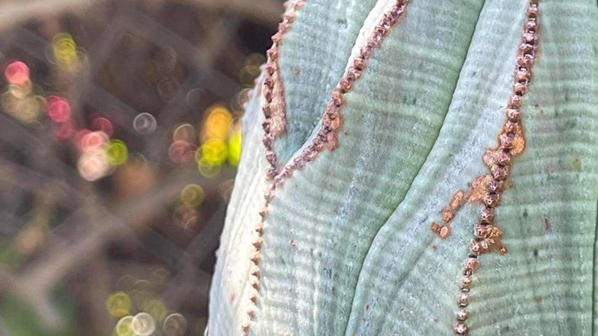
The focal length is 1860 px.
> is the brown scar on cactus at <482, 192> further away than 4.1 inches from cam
Yep.
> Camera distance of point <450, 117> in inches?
8.7 inches.
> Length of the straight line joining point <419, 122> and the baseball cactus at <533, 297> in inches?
1.0 inches.
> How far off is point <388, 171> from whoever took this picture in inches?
8.8 inches.
